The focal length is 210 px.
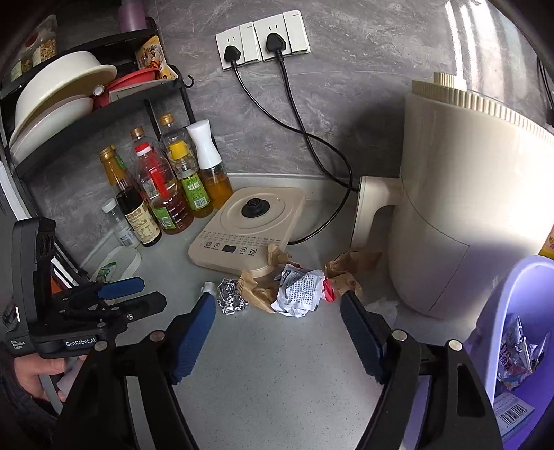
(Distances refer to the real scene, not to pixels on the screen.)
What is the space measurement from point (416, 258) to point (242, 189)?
1.285 feet

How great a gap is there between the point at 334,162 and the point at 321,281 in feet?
0.819

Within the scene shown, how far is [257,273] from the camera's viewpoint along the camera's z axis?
0.979ft

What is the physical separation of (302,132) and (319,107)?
0.186ft

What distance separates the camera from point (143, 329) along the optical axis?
0.274 meters

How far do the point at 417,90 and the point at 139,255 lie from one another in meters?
0.546

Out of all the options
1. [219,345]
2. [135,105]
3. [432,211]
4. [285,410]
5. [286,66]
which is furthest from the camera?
[135,105]

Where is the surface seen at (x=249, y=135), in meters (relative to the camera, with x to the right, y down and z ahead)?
(-0.058, -0.216, 0.411)

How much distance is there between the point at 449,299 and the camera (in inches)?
6.64

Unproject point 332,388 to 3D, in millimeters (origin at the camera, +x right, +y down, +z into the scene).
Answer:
(60, 165, 183)

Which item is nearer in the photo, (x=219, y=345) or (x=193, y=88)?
(x=219, y=345)

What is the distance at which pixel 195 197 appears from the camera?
43.9 cm

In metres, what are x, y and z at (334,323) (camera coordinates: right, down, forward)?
(0.072, 0.108, 0.243)

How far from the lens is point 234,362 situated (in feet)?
0.741

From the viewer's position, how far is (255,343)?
242mm

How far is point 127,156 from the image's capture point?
0.423m

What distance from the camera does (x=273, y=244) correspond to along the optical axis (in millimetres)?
328

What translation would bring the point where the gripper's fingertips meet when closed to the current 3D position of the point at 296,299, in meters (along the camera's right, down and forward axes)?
(0.019, 0.027, 0.080)

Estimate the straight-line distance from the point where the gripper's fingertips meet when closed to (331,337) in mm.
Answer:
146

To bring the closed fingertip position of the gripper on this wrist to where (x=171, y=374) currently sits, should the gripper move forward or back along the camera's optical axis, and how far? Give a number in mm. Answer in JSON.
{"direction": "back", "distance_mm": 71}

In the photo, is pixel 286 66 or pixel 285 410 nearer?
pixel 285 410

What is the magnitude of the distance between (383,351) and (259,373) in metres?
0.197

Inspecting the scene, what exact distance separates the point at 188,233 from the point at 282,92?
348 mm

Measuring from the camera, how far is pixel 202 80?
0.345 m

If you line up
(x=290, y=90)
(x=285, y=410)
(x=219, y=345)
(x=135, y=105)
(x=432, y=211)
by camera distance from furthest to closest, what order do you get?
(x=135, y=105), (x=290, y=90), (x=219, y=345), (x=285, y=410), (x=432, y=211)

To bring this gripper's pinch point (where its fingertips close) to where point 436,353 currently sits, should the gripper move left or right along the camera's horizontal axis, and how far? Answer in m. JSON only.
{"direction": "right", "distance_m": 0.065}
